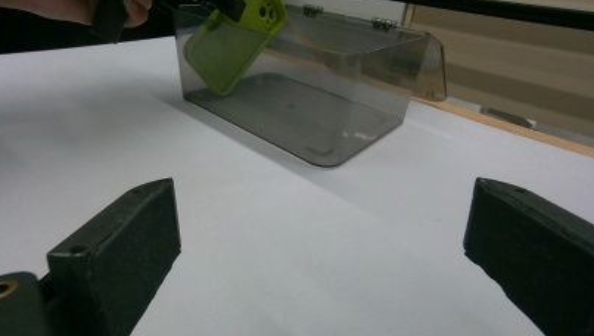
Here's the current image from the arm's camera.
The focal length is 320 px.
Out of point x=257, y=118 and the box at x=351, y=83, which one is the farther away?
Point x=257, y=118.
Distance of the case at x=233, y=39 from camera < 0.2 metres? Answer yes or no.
No.
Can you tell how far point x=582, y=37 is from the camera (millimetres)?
1068 millimetres.
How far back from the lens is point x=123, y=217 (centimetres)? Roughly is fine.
7 centimetres.
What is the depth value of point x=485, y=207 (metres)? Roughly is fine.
0.09 metres.
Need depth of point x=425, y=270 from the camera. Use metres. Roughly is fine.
0.19 metres.
